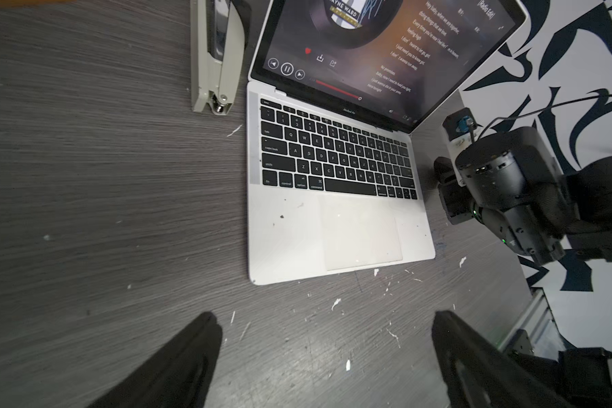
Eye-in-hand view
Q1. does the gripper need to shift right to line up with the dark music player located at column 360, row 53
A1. yes

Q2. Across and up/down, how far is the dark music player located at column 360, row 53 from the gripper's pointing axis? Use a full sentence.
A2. To line the gripper up with the dark music player located at column 360, row 53 in its own frame, it should move 4 cm right and 11 cm up.

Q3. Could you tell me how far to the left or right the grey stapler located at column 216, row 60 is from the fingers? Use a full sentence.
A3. The TCP must translate sideways to align with the grey stapler located at column 216, row 60, by 10 cm left.

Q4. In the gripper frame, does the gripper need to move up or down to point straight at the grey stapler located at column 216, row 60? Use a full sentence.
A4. For pointing at the grey stapler located at column 216, row 60, the required vertical shift in the gripper's frame is up.

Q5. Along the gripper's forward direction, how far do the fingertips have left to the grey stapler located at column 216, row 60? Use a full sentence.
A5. In the gripper's forward direction, the gap from the tips to the grey stapler located at column 216, row 60 measures 19 cm.

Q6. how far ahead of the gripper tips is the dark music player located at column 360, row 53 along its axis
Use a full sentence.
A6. The axial distance from the jaws to the dark music player located at column 360, row 53 is 25 cm.

